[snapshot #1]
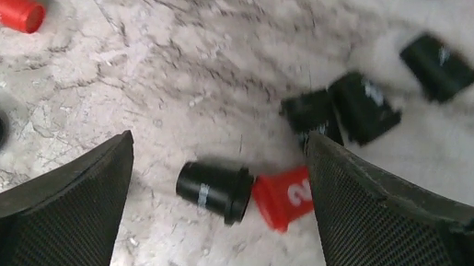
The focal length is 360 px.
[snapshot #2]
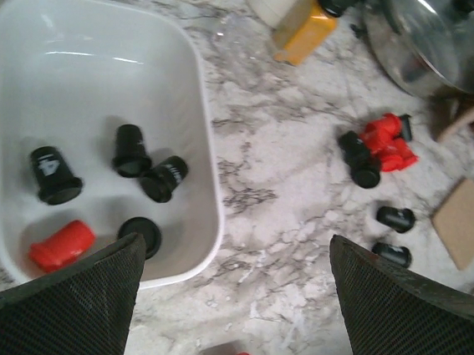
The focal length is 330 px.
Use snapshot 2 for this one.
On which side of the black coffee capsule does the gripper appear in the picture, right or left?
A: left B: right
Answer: B
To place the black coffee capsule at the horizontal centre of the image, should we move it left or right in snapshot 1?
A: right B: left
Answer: B
